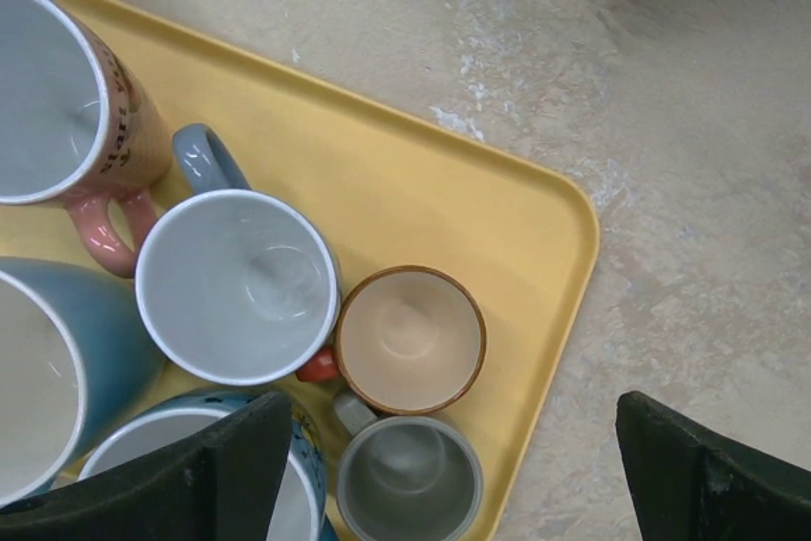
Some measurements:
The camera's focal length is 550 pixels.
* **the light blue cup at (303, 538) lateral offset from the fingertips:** 2.1 inches left
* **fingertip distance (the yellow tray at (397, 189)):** 6.3 inches
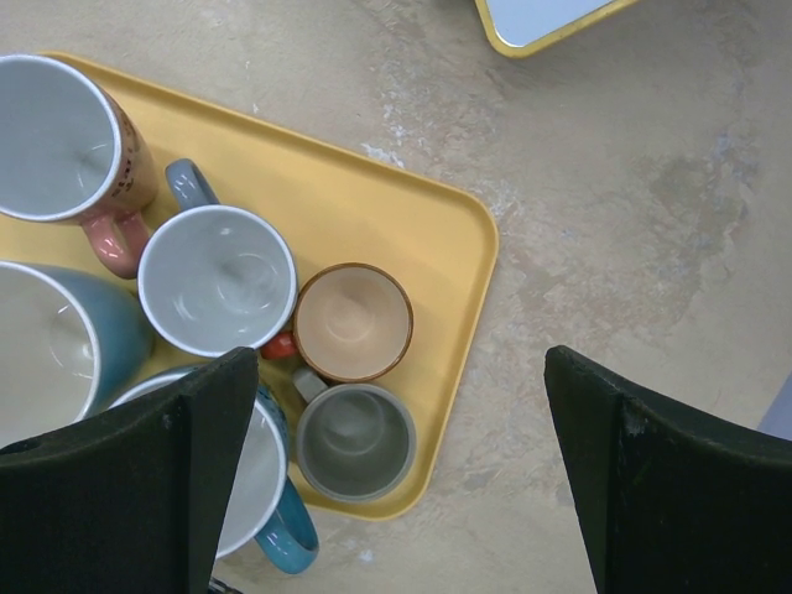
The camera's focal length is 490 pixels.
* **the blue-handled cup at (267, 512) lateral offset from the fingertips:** 2.3 inches left
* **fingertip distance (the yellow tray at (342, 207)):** 7.2 inches
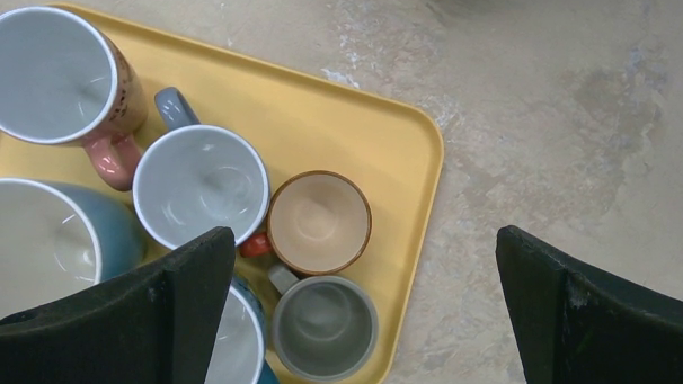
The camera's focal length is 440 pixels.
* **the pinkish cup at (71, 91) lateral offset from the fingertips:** 7.4 inches left
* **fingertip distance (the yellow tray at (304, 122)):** 7.6 inches
